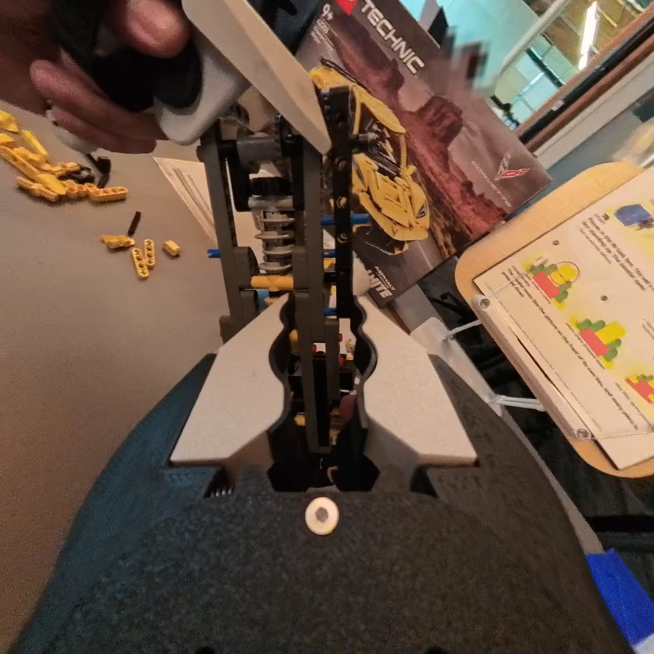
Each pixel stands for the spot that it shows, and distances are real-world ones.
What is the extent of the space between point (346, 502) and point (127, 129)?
19.7 centimetres

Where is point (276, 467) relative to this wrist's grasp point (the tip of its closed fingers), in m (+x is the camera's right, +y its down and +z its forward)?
(-0.030, 0.100, 0.013)

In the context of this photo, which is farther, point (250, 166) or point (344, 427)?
point (344, 427)

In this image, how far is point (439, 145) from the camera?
349mm

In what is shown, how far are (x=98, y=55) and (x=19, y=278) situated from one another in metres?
0.17

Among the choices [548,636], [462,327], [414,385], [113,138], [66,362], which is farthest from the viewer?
[462,327]

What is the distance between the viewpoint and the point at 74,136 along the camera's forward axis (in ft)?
0.49

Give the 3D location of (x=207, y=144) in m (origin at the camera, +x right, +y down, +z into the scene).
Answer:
(-0.054, -0.083, 0.125)

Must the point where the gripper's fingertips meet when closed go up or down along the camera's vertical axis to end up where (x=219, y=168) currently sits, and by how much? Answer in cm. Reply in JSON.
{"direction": "up", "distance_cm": 5.7}

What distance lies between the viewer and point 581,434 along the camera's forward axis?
330 mm

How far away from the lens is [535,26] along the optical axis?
2.60 meters

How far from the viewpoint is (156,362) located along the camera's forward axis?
0.22m

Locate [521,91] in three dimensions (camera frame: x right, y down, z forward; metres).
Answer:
(2.179, -2.636, 3.071)

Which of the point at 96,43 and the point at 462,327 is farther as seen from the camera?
the point at 462,327

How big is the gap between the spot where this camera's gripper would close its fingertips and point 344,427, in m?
0.07

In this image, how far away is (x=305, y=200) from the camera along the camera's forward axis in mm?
123

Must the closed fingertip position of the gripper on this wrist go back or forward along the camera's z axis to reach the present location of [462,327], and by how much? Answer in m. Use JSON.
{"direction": "forward", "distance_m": 0.319}

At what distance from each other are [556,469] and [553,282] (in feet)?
8.66

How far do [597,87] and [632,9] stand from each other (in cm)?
196.3

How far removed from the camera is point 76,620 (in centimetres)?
3.9

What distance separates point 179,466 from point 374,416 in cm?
4.8

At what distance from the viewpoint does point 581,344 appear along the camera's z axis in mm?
340

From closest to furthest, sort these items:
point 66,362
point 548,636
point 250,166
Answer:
point 548,636, point 250,166, point 66,362

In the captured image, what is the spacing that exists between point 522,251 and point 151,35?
417 millimetres

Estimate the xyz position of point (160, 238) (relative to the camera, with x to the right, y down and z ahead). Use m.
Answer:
(-0.168, -0.089, 0.276)

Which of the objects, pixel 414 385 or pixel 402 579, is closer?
pixel 402 579

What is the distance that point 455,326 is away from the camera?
2.25m
